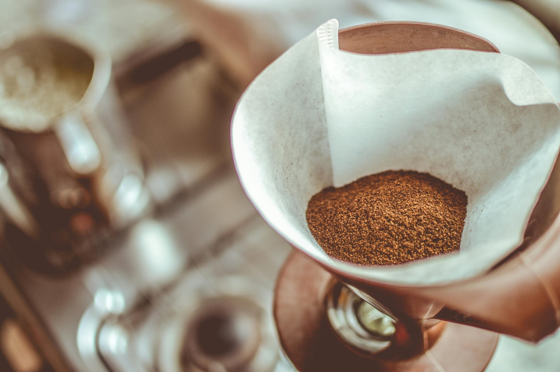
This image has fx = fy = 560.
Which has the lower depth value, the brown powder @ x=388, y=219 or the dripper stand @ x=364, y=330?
the brown powder
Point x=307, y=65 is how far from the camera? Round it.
21 cm
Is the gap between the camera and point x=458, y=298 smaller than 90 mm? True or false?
false
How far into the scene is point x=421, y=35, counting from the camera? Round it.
20 cm
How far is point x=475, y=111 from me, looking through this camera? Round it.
21 cm
